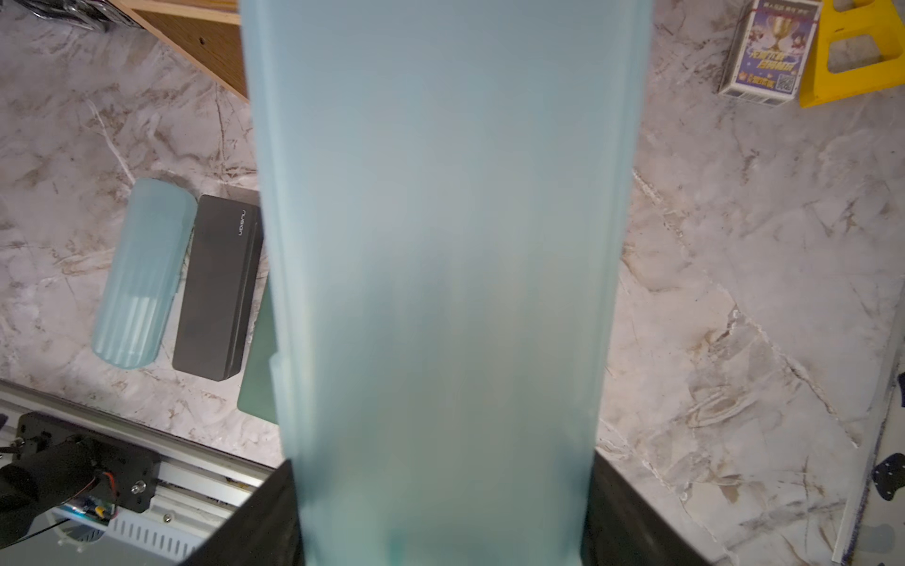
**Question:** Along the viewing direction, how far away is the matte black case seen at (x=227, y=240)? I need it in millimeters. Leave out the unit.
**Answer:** 370

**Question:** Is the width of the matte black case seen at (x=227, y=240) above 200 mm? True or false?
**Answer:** false

